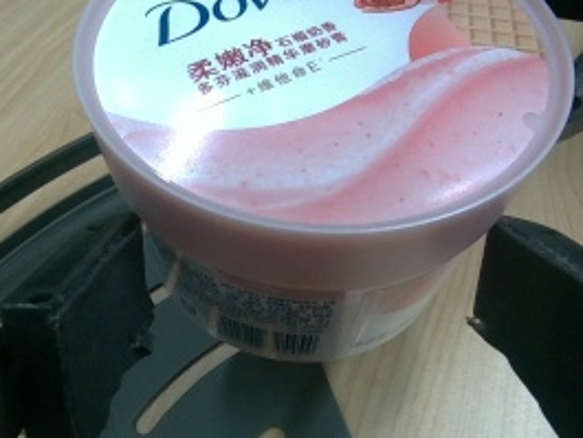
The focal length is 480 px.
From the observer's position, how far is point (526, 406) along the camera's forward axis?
0.18 metres

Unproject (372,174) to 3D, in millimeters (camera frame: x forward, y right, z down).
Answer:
(68, 11, -6)

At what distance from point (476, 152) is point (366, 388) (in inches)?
5.40

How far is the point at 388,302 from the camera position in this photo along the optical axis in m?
0.09

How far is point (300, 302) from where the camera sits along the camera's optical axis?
80 mm

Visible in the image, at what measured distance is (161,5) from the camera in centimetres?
8.6

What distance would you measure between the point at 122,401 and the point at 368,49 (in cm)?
16.4

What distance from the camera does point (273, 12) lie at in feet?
0.28

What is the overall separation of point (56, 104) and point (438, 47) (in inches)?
10.83

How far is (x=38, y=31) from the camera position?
34.4cm

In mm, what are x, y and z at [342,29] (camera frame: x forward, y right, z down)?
(83, 9, -33)

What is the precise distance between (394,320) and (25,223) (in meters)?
0.20

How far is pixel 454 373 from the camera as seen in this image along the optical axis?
189 mm

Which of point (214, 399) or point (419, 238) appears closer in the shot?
point (419, 238)

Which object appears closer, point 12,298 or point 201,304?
point 12,298

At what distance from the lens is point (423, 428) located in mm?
177

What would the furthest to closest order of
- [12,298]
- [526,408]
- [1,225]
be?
[1,225] → [526,408] → [12,298]
